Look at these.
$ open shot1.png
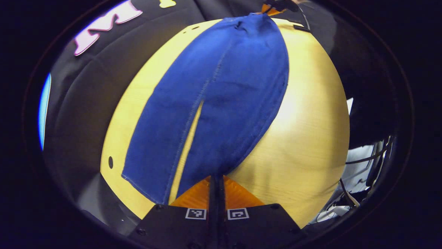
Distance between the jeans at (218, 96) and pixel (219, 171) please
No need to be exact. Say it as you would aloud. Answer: Fourteen centimetres
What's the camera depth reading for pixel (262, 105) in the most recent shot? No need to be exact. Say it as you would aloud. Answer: Eighteen centimetres
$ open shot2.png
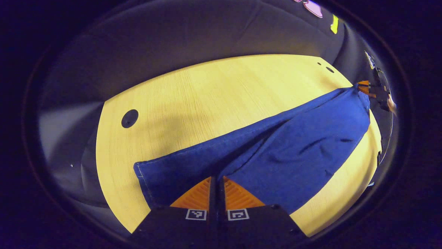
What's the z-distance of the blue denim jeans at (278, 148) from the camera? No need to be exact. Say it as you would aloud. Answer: Seventeen centimetres
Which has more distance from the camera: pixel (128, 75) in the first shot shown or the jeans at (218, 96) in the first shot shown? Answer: Pixel (128, 75) in the first shot shown
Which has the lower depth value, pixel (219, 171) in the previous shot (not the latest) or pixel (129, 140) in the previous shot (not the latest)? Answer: Pixel (219, 171) in the previous shot (not the latest)
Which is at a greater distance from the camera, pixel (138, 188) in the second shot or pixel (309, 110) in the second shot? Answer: Pixel (309, 110) in the second shot
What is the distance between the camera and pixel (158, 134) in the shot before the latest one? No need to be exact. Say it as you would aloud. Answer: Twenty-two centimetres
